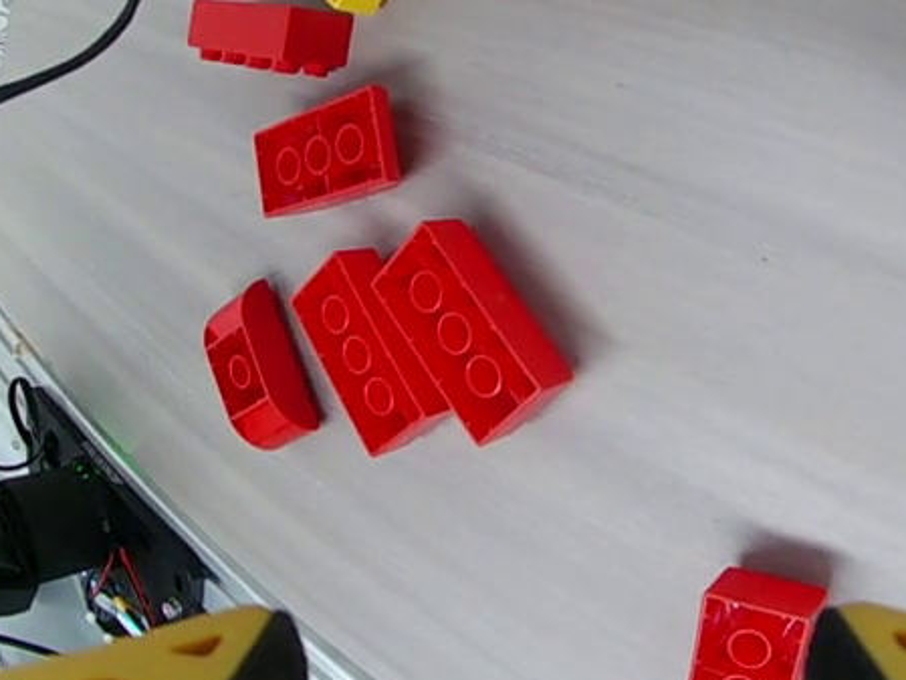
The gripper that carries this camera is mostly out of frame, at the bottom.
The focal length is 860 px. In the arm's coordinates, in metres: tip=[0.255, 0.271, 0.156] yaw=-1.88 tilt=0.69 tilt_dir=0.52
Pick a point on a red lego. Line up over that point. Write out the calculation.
Red lego: at (757, 620)
Spot straight below the gripper: (866, 400)
Gap right in the image ≈ -0.020 m
Gap up in the image ≈ -0.060 m
Image right, in the arm's axes = (cos(yaw), sin(yaw)) = (cos(-1.88), sin(-1.88)) = (-0.304, -0.953)
Image up, in the arm's axes = (-sin(yaw), cos(yaw)) = (0.953, -0.304)
Move = gap right · image right + gap up · image up = -0.020 · (-0.304, -0.953) + (-0.060) · (0.953, -0.304) = (-0.051, 0.037) m
New position = tip + move = (0.255, 0.271) + (-0.051, 0.037) = (0.204, 0.308) m
Length of the move = √((-0.051)² + 0.037²) = 0.063 m
Already lined up (within 0.02 m)? 0.063 ≥ 0.02, so no
